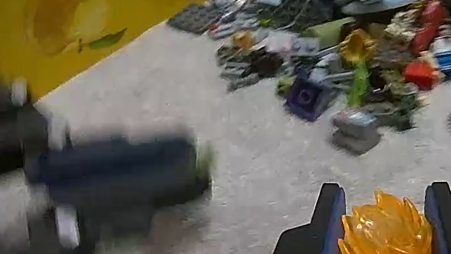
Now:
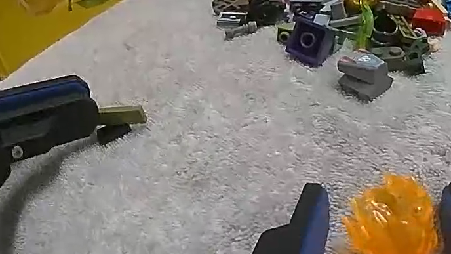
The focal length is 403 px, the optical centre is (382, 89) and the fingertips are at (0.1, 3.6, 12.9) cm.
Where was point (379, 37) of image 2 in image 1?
[371, 93]
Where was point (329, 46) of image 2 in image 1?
[324, 102]
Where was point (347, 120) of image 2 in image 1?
[339, 173]
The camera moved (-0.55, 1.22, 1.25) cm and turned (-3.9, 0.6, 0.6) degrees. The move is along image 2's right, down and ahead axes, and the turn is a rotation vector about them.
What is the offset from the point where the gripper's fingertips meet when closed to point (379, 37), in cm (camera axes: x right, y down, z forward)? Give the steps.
Same point in image 1: (371, 93)
Lens distortion: small
With the camera's turn undone = (371, 93) rotated by (3.9, -0.6, -0.6) degrees = (367, 66)
Shift in y = 66 - 37 = 29 px
Pixels from centre = 66 - 89 = -23 px
Depth = (focal length * move down - pixels from centre * move ahead) / shift = (403 * 1.22 - (-23) * 1.25) / 29 = (491.66 - (-28.75)) / 29 = 520.41 / 29 = 17.9 cm
Right of the camera = (x - centre x) * depth / focal length = (379 - 382) * 17.9 / 403 = -0.1 cm
Down from the camera = (y - centre y) * depth / focal length = (37 - 89) * 17.9 / 403 = -2.3 cm
From the fingertips = (right, down, depth) - fingertips = (-0.1, -2.3, 17.9) - (0.1, 3.6, 12.9) = (-0.2, -5.9, 5.0) cm
Would closing now pinch that exact spot? no
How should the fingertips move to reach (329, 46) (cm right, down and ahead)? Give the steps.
Same point in image 1: (324, 102)
Lens distortion: small
With the camera's turn undone = (324, 102) rotated by (3.9, -0.6, -0.6) degrees = (320, 75)
Shift in y = 75 - 46 = 29 px
Pixels from centre = 75 - 89 = -14 px
Depth = (focal length * move down - pixels from centre * move ahead) / shift = (403 * 1.22 - (-14) * 1.25) / 29 = (491.66 - (-17.5)) / 29 = 509.16 / 29 = 17.6 cm
Right of the camera = (x - centre x) * depth / focal length = (329 - 382) * 17.6 / 403 = -2.3 cm
Down from the camera = (y - centre y) * depth / focal length = (46 - 89) * 17.6 / 403 = -1.9 cm
From the fingertips = (right, down, depth) - fingertips = (-2.3, -1.9, 17.6) - (0.1, 3.6, 12.9) = (-2.4, -5.5, 4.7) cm
Would closing now pinch that exact spot? no
